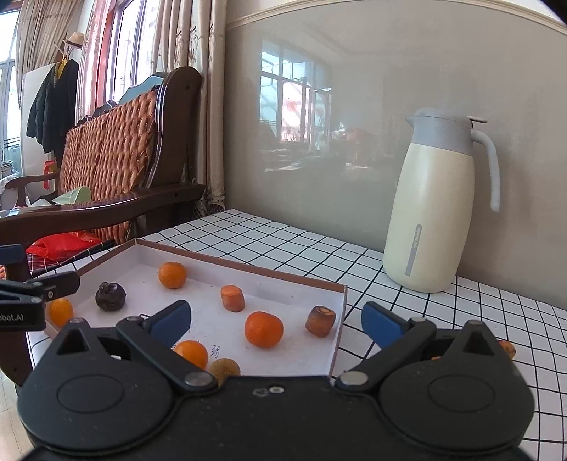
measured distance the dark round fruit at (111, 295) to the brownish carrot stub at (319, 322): 25.3 cm
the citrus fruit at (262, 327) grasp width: 3.9 cm
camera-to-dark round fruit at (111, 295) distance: 27.9 cm
